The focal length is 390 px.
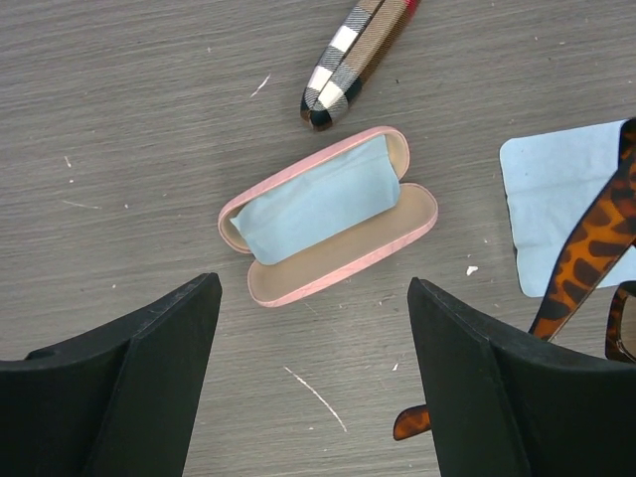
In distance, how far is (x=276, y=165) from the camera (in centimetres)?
33.8

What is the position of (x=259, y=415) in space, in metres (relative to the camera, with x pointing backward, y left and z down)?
(-0.347, 0.052, 0.157)

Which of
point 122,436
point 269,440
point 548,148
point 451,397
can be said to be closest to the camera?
point 122,436

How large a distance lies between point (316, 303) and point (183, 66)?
0.782 ft

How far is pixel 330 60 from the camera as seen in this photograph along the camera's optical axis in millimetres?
273

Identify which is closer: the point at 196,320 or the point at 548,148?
the point at 196,320

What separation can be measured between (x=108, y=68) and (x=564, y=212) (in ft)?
1.36

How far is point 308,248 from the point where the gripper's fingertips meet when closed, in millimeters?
179

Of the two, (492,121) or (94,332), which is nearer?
(94,332)

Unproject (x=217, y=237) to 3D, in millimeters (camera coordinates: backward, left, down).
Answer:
(-343, 89, -3)

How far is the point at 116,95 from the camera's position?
343 mm

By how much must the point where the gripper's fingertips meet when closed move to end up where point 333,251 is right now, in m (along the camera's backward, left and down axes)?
(-0.159, -0.014, -0.008)

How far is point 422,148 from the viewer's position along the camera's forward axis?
0.33 metres

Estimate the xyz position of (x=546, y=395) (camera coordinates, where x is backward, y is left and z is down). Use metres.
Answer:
(-0.060, -0.036, 0.024)

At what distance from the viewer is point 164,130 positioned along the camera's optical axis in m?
0.34

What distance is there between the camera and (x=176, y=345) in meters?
0.10

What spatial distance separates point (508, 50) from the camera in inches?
12.81

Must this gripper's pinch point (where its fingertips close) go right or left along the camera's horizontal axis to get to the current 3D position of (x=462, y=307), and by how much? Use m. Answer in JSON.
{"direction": "right", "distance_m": 0.043}

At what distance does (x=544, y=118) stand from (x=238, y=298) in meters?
0.30

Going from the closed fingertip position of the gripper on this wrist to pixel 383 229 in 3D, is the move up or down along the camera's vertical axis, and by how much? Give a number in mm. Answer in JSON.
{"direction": "up", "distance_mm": 26}

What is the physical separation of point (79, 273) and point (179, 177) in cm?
12.8

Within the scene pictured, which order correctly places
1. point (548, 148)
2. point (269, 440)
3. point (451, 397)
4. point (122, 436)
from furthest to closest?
point (269, 440)
point (548, 148)
point (451, 397)
point (122, 436)

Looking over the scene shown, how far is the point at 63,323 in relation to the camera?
0.35 m

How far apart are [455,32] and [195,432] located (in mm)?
419

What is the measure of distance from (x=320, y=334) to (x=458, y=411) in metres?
0.25

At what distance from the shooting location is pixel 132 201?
13.60 inches

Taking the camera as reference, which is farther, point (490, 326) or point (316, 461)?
point (316, 461)
